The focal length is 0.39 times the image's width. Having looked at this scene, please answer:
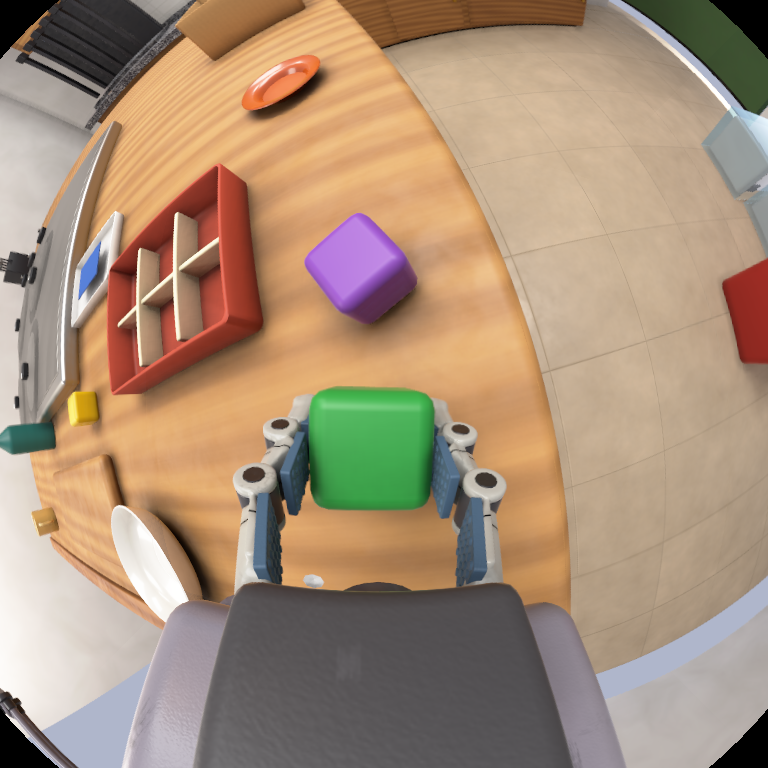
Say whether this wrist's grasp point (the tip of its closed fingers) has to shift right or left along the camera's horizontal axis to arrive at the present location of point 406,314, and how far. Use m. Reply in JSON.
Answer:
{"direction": "right", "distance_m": 0.022}

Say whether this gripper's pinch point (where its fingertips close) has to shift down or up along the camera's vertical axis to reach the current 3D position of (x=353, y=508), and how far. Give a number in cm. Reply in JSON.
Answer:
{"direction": "down", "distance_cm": 2.6}

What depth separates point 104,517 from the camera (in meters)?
0.31

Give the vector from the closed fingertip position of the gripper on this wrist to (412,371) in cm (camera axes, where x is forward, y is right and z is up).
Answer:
(6.2, 2.5, 3.1)

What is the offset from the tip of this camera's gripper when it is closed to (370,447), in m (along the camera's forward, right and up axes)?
(-0.028, 0.001, 0.000)

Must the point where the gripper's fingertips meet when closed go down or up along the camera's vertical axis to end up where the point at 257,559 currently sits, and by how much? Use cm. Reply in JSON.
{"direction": "down", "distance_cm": 2.0}

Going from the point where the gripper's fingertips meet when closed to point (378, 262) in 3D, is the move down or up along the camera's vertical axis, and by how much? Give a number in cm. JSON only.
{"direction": "up", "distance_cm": 8.8}

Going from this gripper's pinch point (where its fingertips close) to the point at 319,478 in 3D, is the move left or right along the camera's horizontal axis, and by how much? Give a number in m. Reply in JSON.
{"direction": "left", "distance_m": 0.018}

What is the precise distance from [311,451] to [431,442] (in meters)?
0.05

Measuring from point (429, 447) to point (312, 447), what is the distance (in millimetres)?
45

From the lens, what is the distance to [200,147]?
0.889ft

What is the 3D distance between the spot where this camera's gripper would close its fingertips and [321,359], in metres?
0.10

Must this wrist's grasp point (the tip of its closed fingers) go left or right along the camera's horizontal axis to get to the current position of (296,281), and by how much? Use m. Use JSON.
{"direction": "left", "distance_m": 0.063}

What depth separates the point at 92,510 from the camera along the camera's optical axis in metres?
0.33

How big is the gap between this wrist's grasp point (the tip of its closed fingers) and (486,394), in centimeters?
8.9

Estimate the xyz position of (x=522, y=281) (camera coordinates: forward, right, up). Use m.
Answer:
(0.991, 0.509, 0.376)

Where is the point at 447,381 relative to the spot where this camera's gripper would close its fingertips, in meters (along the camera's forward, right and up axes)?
(0.056, 0.048, 0.025)

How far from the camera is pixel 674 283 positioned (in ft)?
2.60

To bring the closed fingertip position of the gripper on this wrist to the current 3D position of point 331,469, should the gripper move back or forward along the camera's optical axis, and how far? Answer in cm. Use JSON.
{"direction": "back", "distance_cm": 2.8}

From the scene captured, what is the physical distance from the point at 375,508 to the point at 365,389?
0.156 ft
